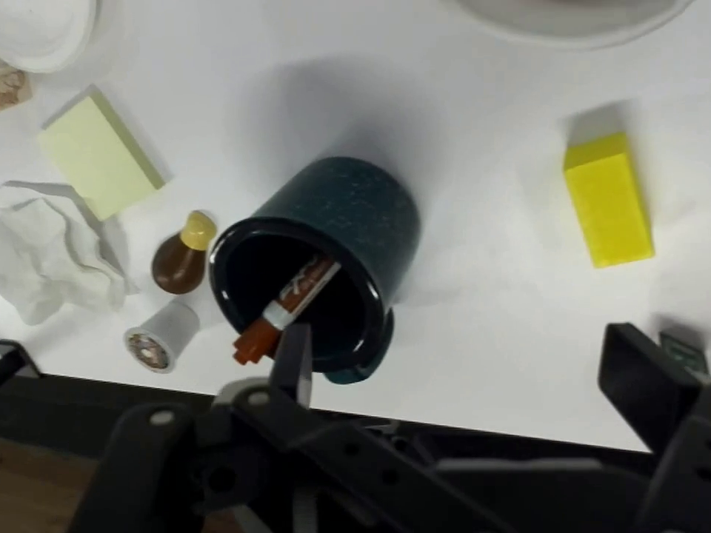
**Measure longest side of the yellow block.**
64 mm.

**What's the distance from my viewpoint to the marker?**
305 mm.

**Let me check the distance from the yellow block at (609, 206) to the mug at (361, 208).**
124 mm.

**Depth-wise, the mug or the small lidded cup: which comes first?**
The mug.

